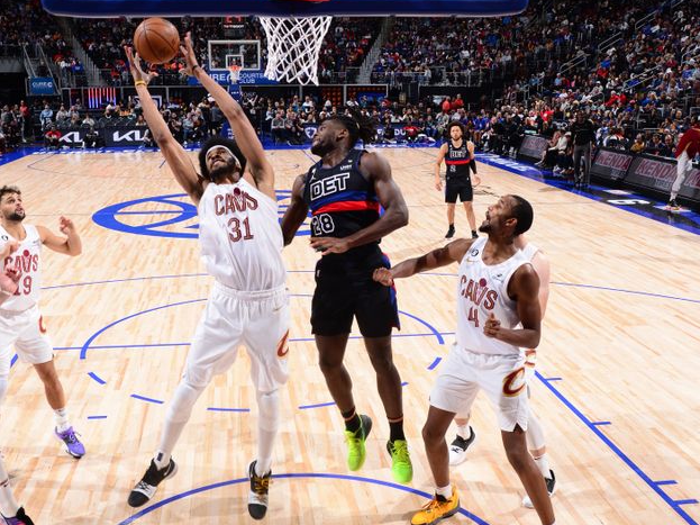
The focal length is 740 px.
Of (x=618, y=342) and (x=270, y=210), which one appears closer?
(x=270, y=210)

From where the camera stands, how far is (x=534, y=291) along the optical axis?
3633 millimetres

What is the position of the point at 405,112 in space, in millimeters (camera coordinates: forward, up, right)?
(28905, 5837, 2144)

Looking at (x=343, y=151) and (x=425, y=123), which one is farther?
(x=425, y=123)

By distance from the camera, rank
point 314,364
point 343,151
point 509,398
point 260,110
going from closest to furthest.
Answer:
point 509,398
point 343,151
point 314,364
point 260,110

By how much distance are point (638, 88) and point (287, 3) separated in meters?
18.7

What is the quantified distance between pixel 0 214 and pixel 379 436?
2.91 metres

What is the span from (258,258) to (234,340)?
46 cm

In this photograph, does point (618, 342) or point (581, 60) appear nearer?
point (618, 342)

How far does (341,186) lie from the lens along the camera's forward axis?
4.27 m

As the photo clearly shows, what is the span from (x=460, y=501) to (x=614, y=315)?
4.21m

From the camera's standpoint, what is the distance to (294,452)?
16.3 feet

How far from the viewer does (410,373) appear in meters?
6.31

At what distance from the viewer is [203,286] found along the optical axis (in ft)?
29.3

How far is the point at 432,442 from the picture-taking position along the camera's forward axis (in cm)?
397

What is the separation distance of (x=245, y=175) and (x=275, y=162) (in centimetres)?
1729

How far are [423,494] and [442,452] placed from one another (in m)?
0.58

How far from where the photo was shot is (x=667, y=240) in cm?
1155

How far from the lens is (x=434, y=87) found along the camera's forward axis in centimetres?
3104

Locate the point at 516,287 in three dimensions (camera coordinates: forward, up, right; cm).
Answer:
(366, -12, 81)

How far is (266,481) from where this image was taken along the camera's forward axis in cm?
421

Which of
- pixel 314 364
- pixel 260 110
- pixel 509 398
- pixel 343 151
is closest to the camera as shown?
pixel 509 398

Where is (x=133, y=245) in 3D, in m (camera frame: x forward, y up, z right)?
(11.05, 0.25, -3.27)
